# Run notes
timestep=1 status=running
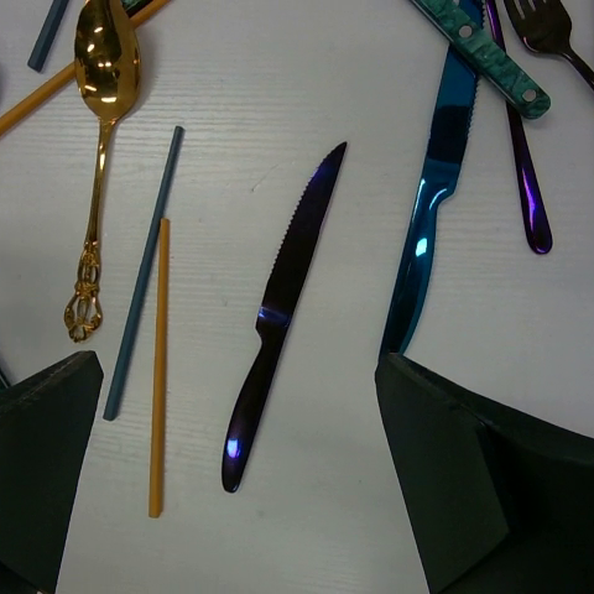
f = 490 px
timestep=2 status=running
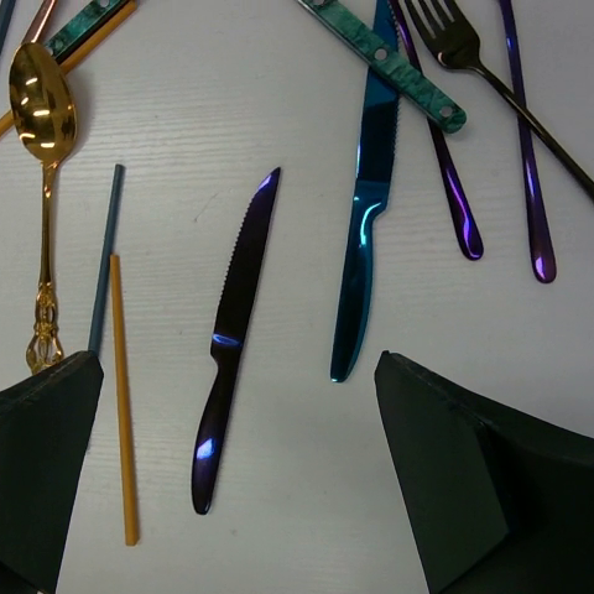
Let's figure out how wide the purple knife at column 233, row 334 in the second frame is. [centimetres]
2.0 centimeters
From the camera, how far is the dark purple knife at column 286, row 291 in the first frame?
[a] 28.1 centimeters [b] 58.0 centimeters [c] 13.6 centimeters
[a]
